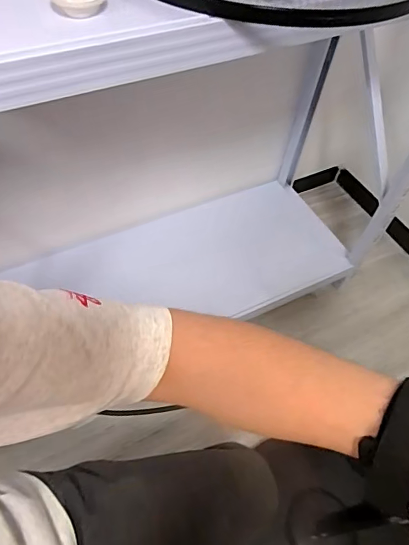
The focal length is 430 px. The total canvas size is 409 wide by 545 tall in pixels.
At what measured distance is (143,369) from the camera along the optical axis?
30.0 cm

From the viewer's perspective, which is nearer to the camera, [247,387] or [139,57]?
[247,387]

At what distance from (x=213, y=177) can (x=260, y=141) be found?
0.17 meters

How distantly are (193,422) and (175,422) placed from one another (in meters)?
0.04

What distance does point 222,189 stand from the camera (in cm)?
132.0

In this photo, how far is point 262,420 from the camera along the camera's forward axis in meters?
0.29

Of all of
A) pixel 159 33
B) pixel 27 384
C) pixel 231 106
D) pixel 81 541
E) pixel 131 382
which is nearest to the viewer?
pixel 27 384

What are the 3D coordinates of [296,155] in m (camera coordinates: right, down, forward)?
(0.294, -0.388, 1.383)

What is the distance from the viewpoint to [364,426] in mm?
247

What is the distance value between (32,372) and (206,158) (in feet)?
3.29

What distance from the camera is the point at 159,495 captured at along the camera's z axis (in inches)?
22.55

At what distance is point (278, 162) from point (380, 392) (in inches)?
45.49

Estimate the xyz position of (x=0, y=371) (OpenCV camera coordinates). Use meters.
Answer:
(-0.124, 0.058, 0.255)

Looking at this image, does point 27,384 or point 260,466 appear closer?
point 27,384

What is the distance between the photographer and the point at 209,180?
125.9 centimetres

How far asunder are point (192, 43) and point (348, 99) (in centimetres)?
102.0

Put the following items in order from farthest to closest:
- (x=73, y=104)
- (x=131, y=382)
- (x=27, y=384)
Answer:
(x=73, y=104) → (x=131, y=382) → (x=27, y=384)

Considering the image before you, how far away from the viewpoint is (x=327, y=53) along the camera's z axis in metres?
1.10

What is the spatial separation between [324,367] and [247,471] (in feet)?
1.58

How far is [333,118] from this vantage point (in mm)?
1377

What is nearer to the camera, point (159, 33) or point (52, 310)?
point (52, 310)

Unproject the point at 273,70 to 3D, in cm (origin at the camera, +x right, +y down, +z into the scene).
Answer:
(17.3, -52.2, 107.4)

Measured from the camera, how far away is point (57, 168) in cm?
103.8
